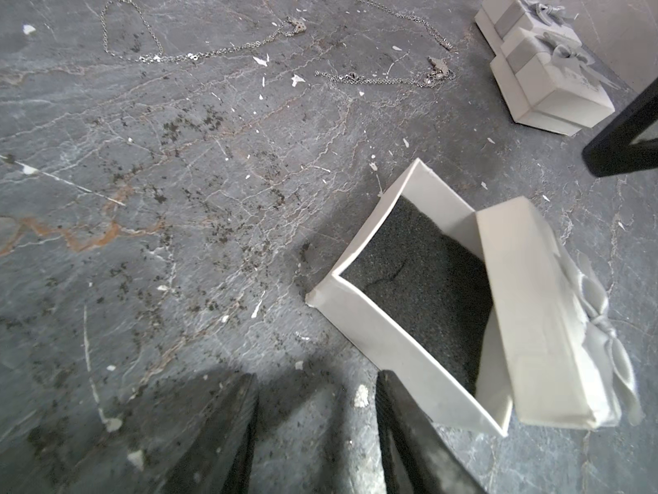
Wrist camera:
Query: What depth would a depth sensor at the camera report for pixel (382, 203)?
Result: 5.5 in
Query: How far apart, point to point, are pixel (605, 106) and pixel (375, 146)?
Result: 8.3 in
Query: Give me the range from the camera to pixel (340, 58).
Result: 7.8 in
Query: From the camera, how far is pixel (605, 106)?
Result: 9.1 in
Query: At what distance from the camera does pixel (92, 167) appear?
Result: 4.3 in
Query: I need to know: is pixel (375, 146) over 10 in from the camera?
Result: No
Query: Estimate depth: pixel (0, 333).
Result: 3.2 in
